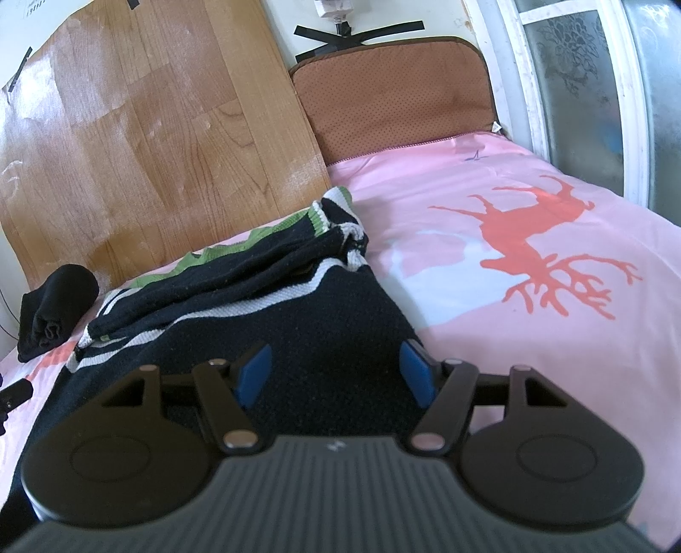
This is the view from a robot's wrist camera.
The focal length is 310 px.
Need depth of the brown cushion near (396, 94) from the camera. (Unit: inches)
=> About 17.1 in from the camera.
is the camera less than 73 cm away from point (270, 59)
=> Yes.
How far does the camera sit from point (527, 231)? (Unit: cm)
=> Roughly 21.4 cm.
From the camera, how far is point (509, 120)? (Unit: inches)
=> That's 17.8 in.
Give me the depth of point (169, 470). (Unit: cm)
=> 4.3 cm, roughly.
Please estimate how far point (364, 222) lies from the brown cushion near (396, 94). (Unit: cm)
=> Straight line: 25.9 cm.
